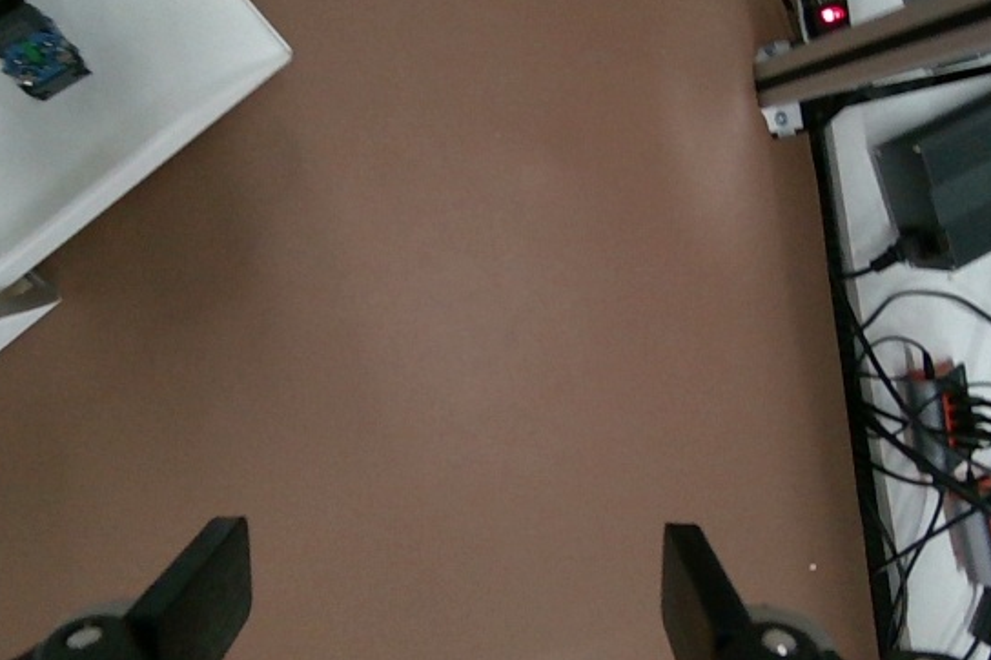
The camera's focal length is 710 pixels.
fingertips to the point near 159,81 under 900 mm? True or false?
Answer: true
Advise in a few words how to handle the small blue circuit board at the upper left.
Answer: Hold it gently by its edges.
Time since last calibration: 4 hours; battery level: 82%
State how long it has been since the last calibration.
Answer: 4 hours
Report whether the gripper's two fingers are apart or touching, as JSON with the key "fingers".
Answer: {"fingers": "apart"}
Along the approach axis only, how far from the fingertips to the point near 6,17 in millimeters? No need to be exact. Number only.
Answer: 238
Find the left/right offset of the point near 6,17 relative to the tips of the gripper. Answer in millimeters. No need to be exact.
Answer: 259 to the left
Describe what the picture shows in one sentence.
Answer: A gripper's two black fingers are held over a mostly bare brown surface, with a white container holding a blue circuit board at the upper left and tangled black cables beside electronic equipment on the right.
